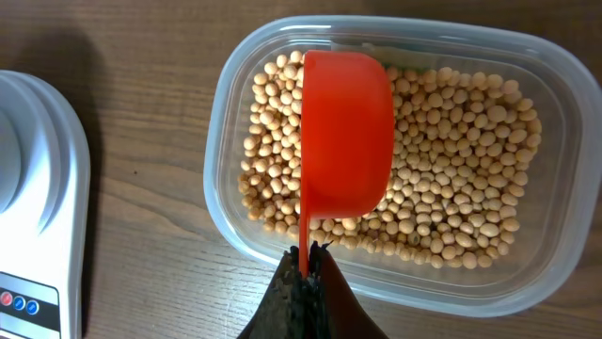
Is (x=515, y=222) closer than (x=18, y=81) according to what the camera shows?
Yes

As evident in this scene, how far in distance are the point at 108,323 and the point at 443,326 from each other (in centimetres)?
26.0

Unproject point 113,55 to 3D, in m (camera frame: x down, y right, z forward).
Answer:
(-0.091, -0.148, 0.243)

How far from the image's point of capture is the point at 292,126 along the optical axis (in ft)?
0.50

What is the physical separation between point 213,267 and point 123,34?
0.20 meters

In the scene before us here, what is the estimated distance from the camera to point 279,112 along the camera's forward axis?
6.10 inches

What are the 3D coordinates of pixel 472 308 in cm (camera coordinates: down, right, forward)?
(5.8, 7.2, 12.5)

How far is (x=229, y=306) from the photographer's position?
0.23 m

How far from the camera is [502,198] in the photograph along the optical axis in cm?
14.3

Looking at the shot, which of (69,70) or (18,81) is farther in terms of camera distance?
(69,70)

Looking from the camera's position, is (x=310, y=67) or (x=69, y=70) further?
(x=69, y=70)

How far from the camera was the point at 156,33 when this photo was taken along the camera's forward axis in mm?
234

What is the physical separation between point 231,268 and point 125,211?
100 millimetres

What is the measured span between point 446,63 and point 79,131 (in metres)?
0.26

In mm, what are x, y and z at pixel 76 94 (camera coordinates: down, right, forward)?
(-61, -185, 252)

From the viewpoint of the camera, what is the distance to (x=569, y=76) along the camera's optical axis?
4.56 inches

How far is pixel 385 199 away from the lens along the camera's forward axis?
0.16 meters

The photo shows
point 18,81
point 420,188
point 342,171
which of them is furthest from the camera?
point 18,81

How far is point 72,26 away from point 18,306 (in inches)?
9.26

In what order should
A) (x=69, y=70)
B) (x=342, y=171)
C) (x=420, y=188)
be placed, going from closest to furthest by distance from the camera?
(x=342, y=171) < (x=420, y=188) < (x=69, y=70)

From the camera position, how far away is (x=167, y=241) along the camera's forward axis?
0.24 meters

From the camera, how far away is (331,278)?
76 millimetres

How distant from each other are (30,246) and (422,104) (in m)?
0.30
